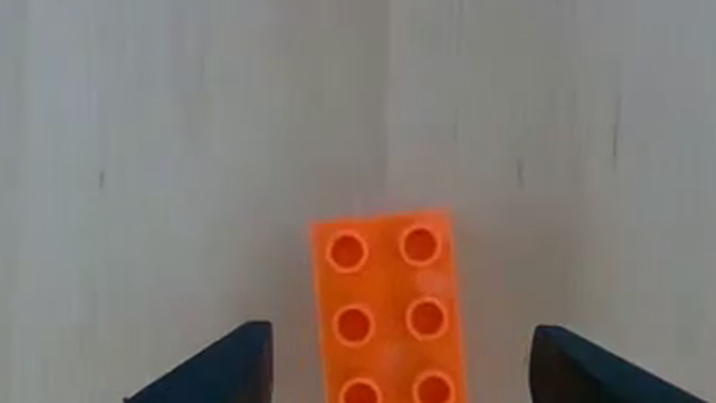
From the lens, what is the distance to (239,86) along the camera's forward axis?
17.2 centimetres

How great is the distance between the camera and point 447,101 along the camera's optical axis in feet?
0.568

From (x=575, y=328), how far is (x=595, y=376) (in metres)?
0.090

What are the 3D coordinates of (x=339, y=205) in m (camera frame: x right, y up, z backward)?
(-0.005, -0.001, -0.170)

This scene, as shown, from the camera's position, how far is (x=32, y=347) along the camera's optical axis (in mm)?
166

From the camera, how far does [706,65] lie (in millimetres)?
175

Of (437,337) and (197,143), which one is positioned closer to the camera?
(437,337)

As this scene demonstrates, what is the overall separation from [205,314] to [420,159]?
0.218ft

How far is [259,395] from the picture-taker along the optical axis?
9.7 cm

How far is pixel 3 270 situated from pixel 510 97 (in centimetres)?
13.5

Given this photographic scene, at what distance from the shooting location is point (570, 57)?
175mm

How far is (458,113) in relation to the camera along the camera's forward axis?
0.173 m

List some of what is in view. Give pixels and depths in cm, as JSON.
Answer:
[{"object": "orange oblong brick", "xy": [393, 351], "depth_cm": 14.9}]

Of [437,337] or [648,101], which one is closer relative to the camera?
[437,337]

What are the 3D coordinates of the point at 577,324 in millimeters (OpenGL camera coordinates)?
(55, -31, -169)

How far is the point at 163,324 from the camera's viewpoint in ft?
0.548

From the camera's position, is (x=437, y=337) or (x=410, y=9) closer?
(x=437, y=337)

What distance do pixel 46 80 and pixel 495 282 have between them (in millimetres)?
125
